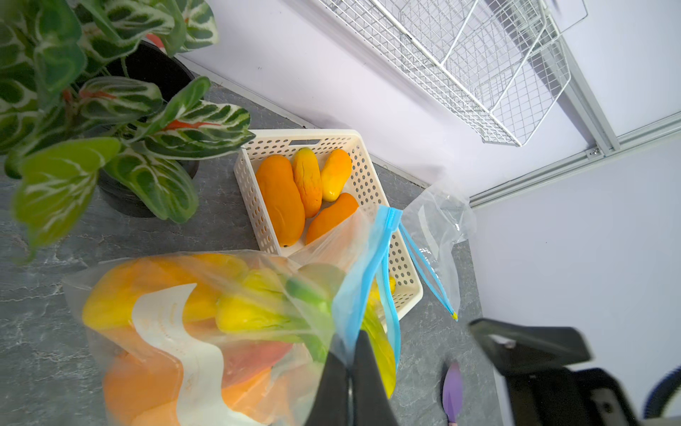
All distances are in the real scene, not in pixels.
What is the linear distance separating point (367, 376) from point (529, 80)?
0.608 metres

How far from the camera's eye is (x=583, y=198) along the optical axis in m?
0.654

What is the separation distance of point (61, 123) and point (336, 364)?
0.173m

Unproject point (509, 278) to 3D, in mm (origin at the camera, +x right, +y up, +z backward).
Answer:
(510, -198, -735)

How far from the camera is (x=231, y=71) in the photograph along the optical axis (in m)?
0.456

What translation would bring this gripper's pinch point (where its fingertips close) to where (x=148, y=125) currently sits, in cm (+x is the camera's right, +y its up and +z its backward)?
(-10.9, 9.4, -3.8)

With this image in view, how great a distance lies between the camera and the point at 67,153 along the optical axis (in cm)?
8.3

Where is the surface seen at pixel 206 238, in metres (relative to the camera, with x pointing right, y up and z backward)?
(-0.201, -0.038, -0.351)

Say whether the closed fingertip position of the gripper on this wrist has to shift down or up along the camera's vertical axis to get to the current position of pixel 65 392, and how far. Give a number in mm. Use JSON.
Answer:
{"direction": "down", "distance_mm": 117}

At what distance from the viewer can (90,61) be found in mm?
122

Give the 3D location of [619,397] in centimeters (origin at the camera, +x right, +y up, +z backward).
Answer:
(16.3, -10.4, -14.0)

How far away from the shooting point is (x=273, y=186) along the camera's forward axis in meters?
0.380

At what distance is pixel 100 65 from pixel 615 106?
2.744 ft

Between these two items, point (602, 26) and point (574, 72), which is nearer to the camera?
point (602, 26)

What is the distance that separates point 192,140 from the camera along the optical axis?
14.5cm

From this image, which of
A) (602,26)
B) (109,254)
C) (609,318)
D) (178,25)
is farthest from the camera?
(609,318)

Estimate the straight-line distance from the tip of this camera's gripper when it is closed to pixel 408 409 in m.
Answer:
0.492

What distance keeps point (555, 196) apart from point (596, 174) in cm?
9.9

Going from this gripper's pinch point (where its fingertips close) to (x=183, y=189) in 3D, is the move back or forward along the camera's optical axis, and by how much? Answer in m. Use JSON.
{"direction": "forward", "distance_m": 0.052}

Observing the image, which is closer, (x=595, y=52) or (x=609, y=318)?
(x=595, y=52)

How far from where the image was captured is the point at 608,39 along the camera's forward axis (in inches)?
15.75

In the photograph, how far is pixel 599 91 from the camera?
48.8 centimetres

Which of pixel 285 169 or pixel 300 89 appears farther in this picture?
pixel 300 89

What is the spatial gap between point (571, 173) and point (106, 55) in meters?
0.952

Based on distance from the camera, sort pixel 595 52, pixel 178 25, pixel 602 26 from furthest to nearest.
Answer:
pixel 595 52 > pixel 602 26 > pixel 178 25

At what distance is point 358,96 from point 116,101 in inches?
17.47

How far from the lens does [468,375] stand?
594mm
